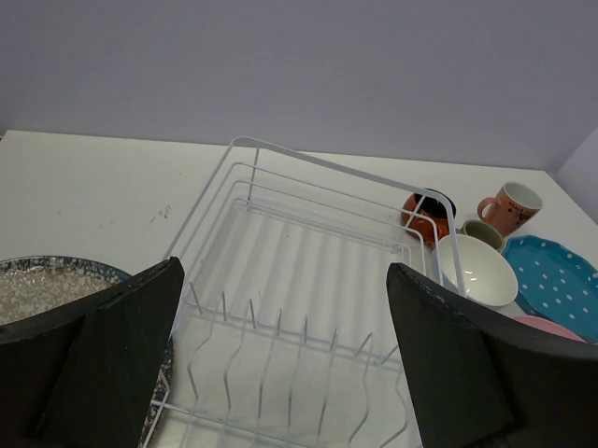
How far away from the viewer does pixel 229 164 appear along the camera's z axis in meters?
0.628

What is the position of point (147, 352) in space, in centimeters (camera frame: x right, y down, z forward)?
(-4.9, 4.1, 11.8)

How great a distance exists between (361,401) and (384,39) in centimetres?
51.5

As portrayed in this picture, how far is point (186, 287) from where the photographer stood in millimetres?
449

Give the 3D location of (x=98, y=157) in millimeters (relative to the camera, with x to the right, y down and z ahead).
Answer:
(-314, -109, 573)

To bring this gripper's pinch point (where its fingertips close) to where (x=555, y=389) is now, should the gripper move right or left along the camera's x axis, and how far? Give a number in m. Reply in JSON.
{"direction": "right", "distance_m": 0.044}

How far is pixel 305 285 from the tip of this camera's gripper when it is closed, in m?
0.346

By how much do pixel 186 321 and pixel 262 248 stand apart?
148 mm

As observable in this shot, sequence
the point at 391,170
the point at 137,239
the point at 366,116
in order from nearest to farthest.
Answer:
the point at 137,239, the point at 366,116, the point at 391,170

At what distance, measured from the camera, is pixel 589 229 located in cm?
73.6

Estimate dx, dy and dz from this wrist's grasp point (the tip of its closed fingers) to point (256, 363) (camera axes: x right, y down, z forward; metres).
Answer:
(-0.040, 0.134, 0.255)

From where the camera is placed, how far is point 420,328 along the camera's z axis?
11.0 cm

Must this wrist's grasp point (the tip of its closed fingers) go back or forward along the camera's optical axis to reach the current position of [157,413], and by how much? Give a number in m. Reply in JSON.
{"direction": "forward", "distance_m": 0.191}

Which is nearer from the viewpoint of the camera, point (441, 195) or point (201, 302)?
point (201, 302)

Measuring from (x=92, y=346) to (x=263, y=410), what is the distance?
0.327 metres

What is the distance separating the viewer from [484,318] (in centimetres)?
8.9

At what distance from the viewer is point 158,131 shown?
2.023 ft

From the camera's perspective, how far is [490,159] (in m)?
0.811

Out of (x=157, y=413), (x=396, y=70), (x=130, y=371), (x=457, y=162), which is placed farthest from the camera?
(x=457, y=162)

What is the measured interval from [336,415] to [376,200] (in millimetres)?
375

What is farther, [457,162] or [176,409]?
[457,162]

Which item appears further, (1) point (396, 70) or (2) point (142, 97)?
(1) point (396, 70)

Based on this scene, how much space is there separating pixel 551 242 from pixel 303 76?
51.6 centimetres

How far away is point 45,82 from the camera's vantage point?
52.5 centimetres

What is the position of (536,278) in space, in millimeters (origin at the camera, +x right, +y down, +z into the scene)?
(387, 84, 586)

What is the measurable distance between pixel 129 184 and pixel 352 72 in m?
0.396

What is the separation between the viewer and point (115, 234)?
48.1 centimetres
